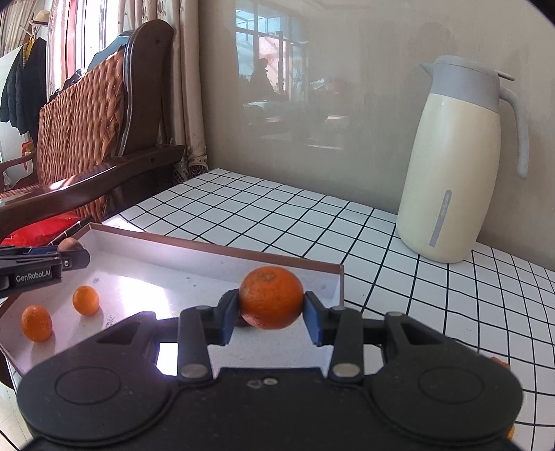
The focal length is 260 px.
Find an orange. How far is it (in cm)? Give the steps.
Location: (270, 291)
Edge pixels: (239, 297), (303, 297)
Apparent span = 303 − 239 = 64 px
Physical span ≈ 3.4 cm
Distance = focal length × physical span / apparent span = 260 × 3.4 / 64 = 13.8 cm
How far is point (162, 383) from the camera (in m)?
0.048
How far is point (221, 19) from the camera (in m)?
0.435
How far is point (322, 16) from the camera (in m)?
0.337
